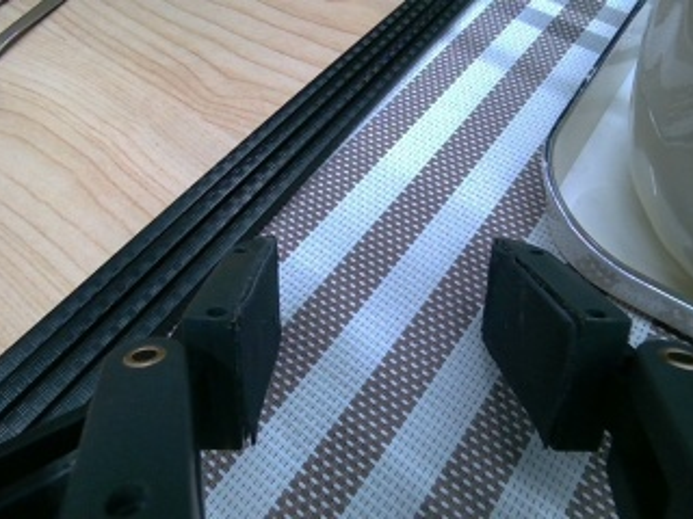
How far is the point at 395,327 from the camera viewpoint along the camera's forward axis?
109mm

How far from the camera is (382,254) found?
11.9 centimetres

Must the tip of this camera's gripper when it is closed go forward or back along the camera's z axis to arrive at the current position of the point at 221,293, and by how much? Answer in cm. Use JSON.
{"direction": "back", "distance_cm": 3.9}

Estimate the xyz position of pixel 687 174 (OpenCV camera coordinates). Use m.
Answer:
(0.063, -0.016, 0.086)

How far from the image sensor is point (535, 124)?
0.464ft

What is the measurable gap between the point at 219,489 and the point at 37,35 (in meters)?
0.17

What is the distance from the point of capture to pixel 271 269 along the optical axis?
0.09 meters

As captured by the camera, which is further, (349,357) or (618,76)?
(618,76)

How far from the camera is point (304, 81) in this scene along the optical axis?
0.497 ft

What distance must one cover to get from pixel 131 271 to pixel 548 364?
0.09 m

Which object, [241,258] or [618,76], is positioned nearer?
[241,258]

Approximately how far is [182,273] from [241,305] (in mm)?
50

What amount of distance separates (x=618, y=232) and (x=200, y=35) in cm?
14.7

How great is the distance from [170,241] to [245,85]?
0.06 metres

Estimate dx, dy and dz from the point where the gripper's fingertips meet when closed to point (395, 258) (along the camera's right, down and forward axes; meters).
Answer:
(0.004, -0.007, 0.006)

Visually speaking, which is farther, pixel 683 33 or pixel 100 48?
pixel 100 48

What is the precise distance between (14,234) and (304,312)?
8.1cm

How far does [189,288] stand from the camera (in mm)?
111

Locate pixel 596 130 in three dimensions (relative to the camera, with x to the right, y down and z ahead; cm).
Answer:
(7.3, -3.7, 13.6)

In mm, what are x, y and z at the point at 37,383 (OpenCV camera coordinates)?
(-67, 27, 101)

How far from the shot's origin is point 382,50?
155 mm

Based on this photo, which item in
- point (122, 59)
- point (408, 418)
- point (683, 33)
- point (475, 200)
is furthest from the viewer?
point (122, 59)

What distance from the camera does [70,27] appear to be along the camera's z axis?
0.548 feet

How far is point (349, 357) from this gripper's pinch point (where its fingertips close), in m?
0.02

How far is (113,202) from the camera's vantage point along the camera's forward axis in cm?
12.8

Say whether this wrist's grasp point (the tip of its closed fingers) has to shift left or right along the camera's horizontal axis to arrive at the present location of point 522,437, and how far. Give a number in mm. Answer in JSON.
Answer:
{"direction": "right", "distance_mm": 28}

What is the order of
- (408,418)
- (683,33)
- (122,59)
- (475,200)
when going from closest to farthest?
(683,33) < (408,418) < (475,200) < (122,59)
